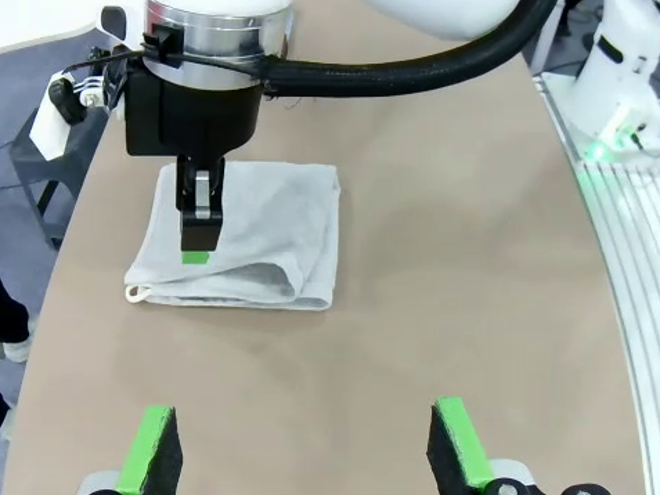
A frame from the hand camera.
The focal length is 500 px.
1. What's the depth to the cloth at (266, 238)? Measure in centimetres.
50.8
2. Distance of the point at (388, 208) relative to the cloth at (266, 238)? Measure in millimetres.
133
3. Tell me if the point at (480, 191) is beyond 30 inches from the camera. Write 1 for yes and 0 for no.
0
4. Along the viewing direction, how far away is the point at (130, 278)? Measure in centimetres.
47.6
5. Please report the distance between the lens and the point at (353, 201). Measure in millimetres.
536
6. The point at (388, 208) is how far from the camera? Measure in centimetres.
53.2
